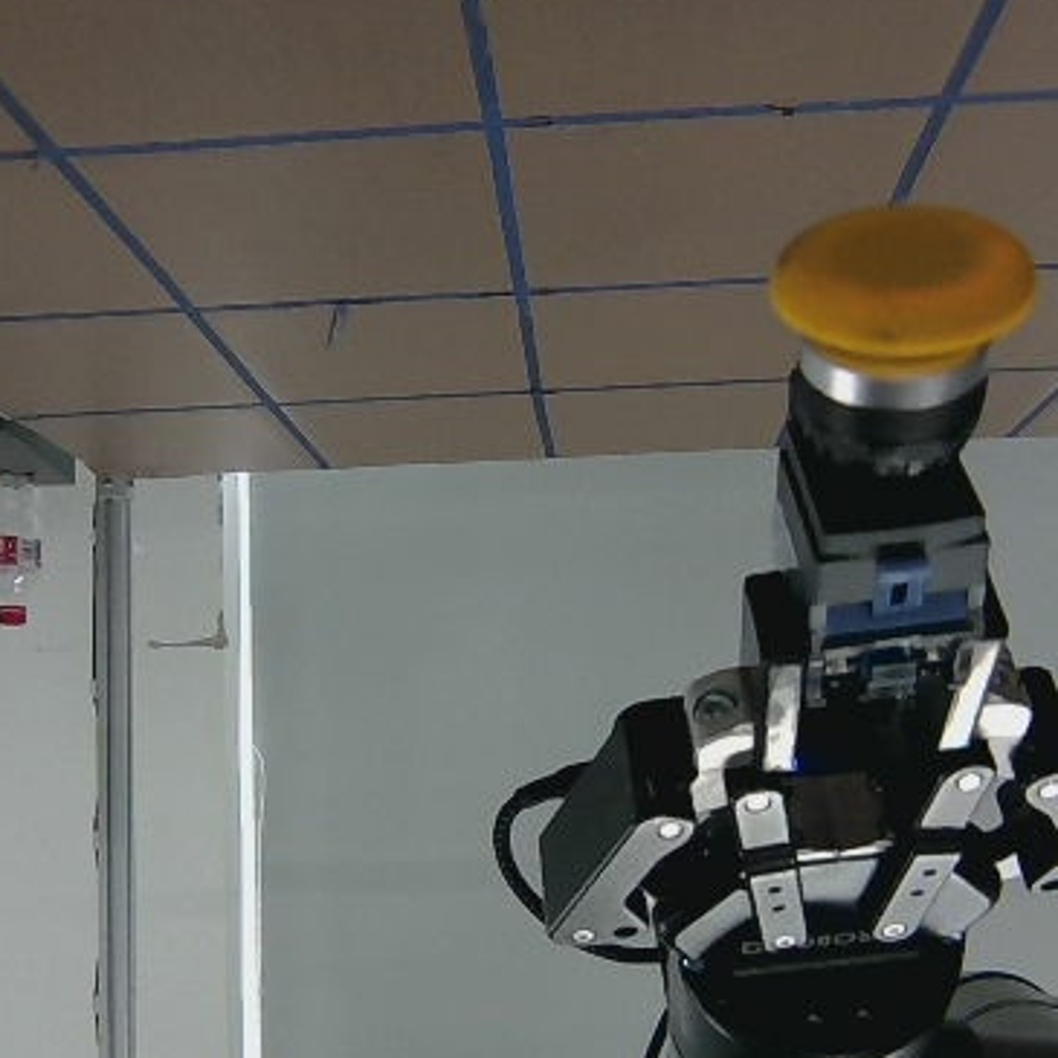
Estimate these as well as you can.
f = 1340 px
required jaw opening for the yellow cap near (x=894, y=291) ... 3cm.
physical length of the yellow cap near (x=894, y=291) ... 4cm.
